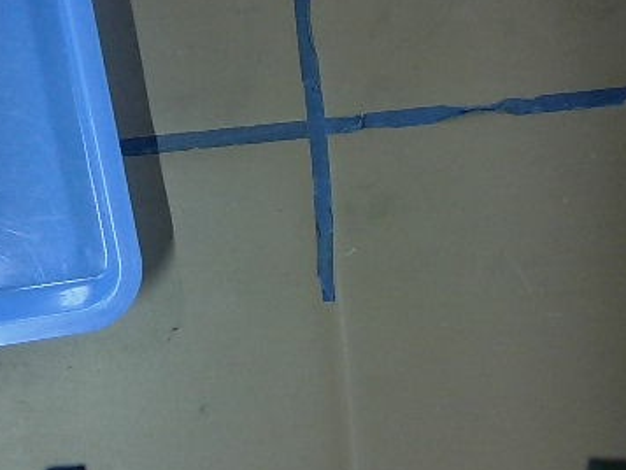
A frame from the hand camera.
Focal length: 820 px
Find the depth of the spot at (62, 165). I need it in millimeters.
About 457 millimeters from the camera.
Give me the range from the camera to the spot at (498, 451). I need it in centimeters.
It's roughly 50.3 centimeters from the lens.
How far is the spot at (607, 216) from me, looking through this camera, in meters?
Around 0.476 meters.
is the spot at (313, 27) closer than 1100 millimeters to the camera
Yes.
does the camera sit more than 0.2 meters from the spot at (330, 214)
Yes.
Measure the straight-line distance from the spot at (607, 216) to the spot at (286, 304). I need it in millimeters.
Roughly 191 millimeters in a straight line.
